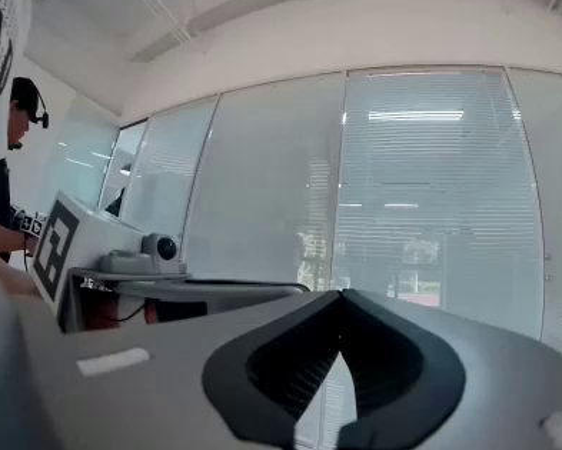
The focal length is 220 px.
- What's the depth to the spot at (512,312)?
- 63.1 cm
- Estimate the true distance between the spot at (481,7) and the spot at (415,17).
- 62.0 cm
- For my depth test, please say which of the spot at (415,17) and the spot at (518,115) is the farther object.
- the spot at (415,17)
- Who is nearer to the camera, the spot at (391,62) or the spot at (498,262)?
- the spot at (498,262)
- I'd like the distance from the camera to the spot at (481,7).
- 64.0 cm
